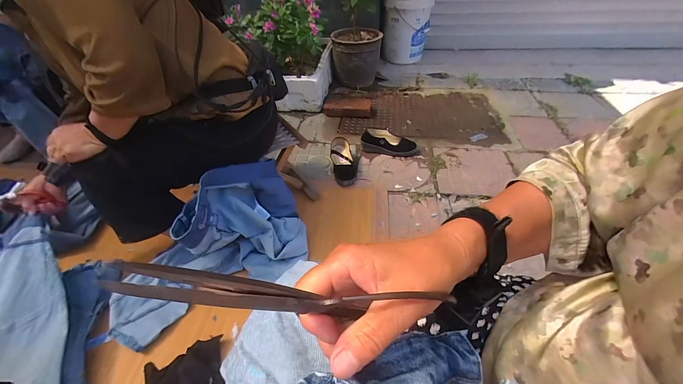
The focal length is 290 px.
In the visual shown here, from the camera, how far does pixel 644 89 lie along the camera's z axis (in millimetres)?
1551

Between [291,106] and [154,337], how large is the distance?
1.174 meters

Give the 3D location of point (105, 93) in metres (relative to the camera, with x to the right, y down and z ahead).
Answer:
(-0.407, -0.170, 0.501)

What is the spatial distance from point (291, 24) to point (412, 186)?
3.084ft

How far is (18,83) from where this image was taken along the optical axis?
1.055 m

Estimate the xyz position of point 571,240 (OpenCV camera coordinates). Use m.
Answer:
(0.214, 0.046, 0.271)

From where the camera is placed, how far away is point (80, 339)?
671mm

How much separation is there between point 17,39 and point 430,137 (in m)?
1.570

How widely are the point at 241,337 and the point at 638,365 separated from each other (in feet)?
1.152

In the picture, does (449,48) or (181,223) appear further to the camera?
(449,48)

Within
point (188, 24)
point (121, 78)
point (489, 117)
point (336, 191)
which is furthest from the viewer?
point (489, 117)

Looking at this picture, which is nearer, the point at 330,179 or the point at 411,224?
the point at 411,224

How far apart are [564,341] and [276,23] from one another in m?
1.541

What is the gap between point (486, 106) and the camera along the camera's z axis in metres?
1.495

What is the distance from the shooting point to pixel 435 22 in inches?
73.18

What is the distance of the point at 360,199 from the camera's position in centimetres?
105.1

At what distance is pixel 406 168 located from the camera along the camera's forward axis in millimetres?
1156

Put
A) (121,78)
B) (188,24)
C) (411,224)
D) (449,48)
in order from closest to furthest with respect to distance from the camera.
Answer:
1. (121,78)
2. (188,24)
3. (411,224)
4. (449,48)

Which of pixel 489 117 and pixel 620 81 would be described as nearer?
pixel 489 117

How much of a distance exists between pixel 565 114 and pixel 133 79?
67.57 inches

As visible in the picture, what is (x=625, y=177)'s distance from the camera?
23.3cm

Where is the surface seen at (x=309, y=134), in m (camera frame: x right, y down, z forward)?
(-0.148, -0.270, 1.357)

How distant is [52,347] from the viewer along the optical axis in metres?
0.618
